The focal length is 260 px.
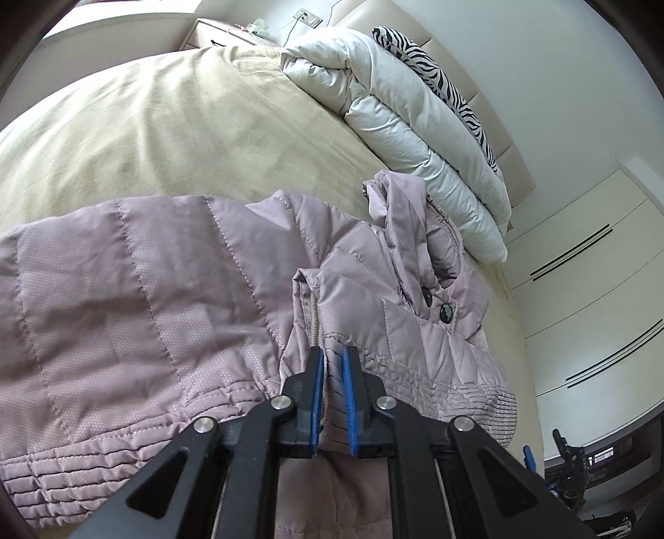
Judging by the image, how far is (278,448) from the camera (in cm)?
6.3

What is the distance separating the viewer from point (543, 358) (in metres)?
1.315

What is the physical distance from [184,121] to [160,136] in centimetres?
4.5

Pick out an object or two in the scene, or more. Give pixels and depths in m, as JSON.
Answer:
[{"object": "lilac jacket", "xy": [137, 315], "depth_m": 0.095}, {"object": "rolled duvet", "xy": [415, 125], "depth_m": 0.534}, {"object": "bed", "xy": [158, 125], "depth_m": 0.152}]

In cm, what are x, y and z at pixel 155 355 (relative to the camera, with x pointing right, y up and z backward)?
(-8.4, -3.2, -9.5)

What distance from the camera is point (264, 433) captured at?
0.200 ft

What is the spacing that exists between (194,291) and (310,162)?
10.29 inches

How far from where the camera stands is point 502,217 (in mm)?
692

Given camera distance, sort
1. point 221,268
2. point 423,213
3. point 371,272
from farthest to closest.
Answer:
point 423,213
point 371,272
point 221,268

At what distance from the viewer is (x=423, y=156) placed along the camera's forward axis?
1.889 feet

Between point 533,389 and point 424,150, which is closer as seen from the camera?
point 424,150

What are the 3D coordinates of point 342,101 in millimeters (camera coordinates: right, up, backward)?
(23, 469, -519)

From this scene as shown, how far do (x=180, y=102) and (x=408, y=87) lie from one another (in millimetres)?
538

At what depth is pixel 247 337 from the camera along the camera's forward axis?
0.425 ft

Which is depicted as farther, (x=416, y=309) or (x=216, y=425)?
(x=416, y=309)

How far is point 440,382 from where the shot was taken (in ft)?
0.670

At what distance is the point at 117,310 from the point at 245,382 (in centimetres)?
7.4

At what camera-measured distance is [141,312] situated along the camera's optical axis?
3.82 inches
